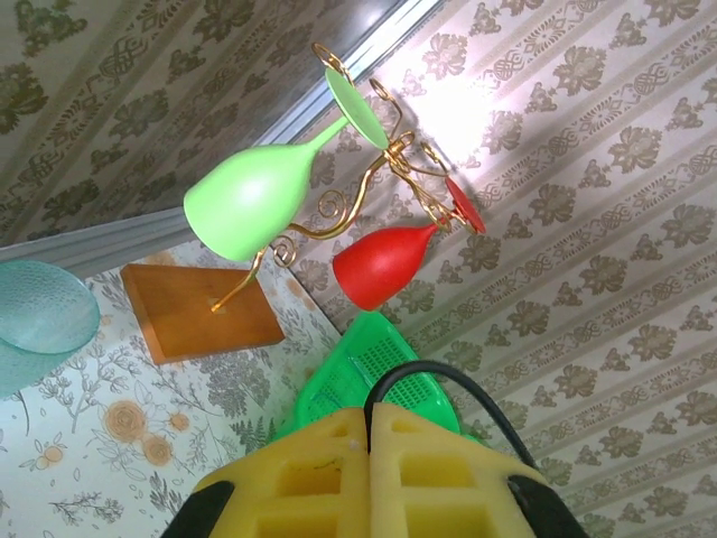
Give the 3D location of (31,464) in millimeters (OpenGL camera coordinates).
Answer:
(-250, -147, -327)

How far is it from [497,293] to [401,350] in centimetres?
19.2

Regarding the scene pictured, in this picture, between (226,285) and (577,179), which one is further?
(577,179)

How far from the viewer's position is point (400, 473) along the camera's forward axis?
7.0 centimetres

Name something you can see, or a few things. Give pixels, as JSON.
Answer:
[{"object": "black cable", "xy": [448, 376]}]

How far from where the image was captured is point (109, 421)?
0.389m

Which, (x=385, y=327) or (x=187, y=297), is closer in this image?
(x=187, y=297)

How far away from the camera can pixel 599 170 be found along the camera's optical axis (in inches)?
25.69

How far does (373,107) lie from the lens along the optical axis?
70.2 centimetres

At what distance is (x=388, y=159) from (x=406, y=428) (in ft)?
1.269

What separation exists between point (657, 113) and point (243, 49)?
1.862ft

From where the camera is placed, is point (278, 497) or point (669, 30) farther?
point (669, 30)

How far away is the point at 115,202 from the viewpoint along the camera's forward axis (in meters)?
0.555

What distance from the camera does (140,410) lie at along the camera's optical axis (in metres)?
0.418

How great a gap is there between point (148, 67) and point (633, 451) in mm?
914

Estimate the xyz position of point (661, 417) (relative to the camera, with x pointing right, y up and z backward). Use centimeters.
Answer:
(50.9, -25.1, -73.4)

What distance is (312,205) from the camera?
0.776 metres

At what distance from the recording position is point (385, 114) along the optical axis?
0.701m
